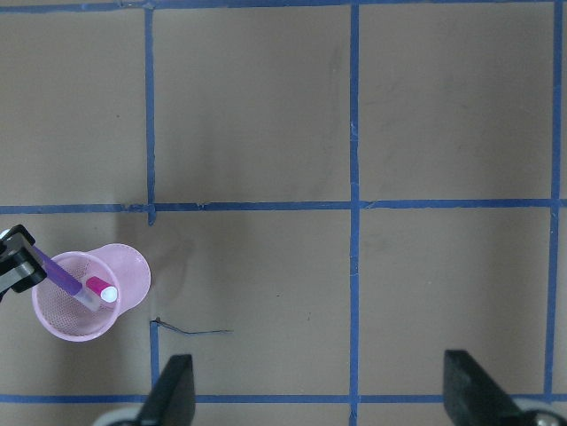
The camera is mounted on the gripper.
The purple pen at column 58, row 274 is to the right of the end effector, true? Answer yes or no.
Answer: no
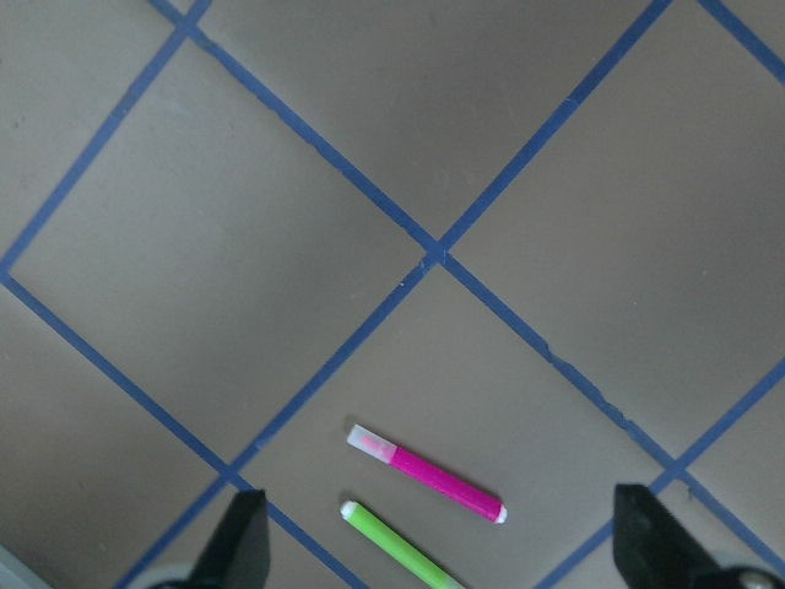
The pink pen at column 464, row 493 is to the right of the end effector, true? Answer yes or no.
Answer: yes
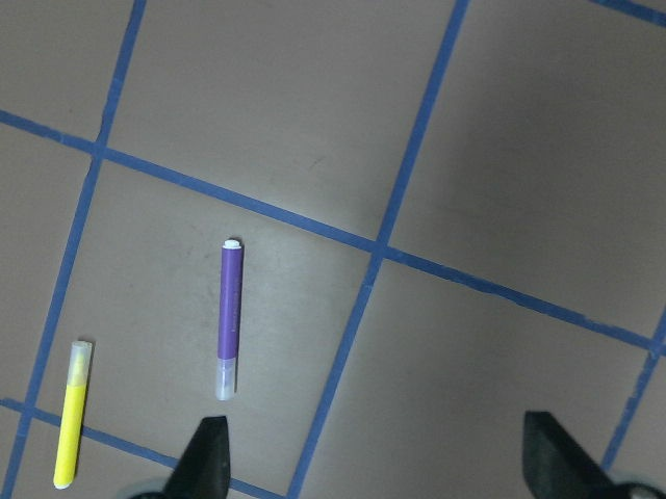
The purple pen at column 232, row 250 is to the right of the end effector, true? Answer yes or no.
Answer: no
